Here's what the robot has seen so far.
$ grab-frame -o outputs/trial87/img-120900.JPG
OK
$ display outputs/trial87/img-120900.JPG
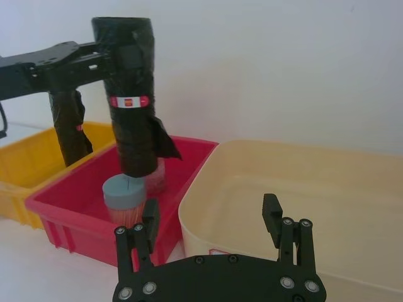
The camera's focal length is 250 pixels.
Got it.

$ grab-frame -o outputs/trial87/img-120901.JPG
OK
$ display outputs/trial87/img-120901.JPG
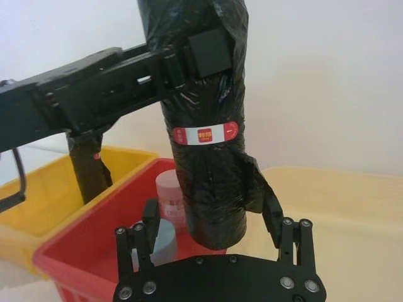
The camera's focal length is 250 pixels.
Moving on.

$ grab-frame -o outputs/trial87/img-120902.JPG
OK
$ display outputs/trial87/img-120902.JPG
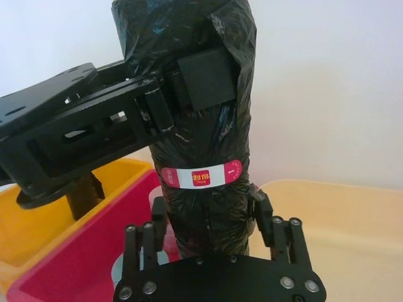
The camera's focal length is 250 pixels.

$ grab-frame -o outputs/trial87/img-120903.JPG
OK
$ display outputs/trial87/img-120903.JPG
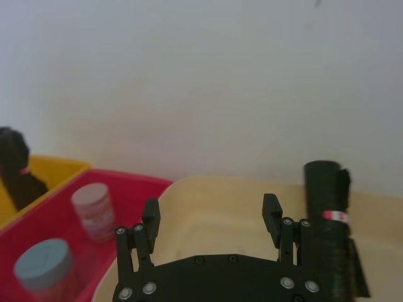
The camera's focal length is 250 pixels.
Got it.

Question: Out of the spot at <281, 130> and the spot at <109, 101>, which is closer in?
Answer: The spot at <281, 130>.

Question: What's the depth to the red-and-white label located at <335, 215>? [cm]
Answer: 28.0 centimeters.

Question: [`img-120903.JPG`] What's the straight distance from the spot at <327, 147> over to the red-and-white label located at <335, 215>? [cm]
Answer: 13.2 centimeters.

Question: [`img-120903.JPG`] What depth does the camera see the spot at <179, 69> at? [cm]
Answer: 39.0 centimeters.

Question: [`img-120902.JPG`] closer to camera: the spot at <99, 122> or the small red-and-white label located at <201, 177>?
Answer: The spot at <99, 122>.

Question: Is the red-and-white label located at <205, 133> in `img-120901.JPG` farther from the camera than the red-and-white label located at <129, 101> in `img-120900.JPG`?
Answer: No.

